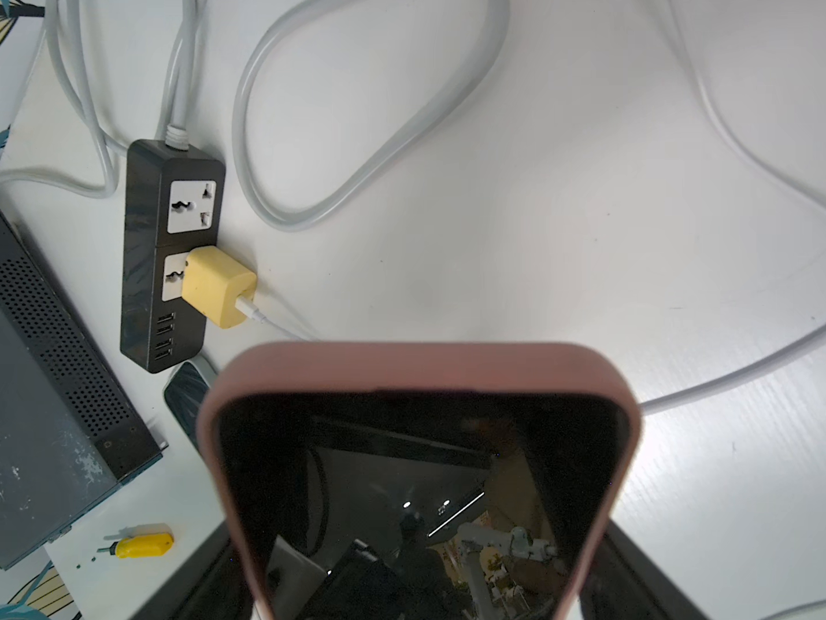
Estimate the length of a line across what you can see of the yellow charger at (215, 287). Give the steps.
Real size ≈ 4.4 cm
Edges: (200, 312), (234, 260)
Size in the image = √((234 − 200)² + (312 − 260)²) = 62 px
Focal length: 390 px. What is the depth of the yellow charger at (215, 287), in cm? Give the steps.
Distance = focal length × real size / size in the image = 390 × 4.4 / 62 = 27.7 cm
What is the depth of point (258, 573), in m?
0.082
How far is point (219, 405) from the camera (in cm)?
6.0
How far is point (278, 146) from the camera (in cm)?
25.6
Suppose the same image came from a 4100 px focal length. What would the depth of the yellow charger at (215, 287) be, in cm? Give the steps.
Distance = focal length × real size / size in the image = 4100 × 4.4 / 62 = 291.0 cm
